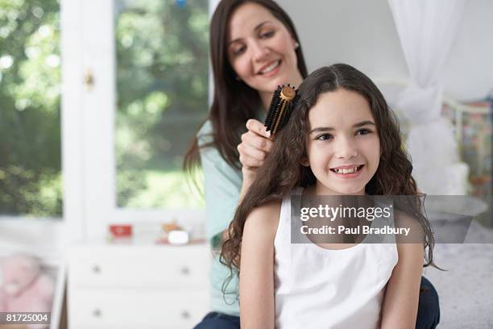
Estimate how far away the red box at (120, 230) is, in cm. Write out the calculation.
Edges: (109, 230), (132, 230)
Real size ~ 9.6 cm
Apparent size = 132 - 109 = 23 px
Focal length ~ 600 px
Distance = focal length * real size / apparent size = 600 * 9.6 / 23 = 250.4 cm
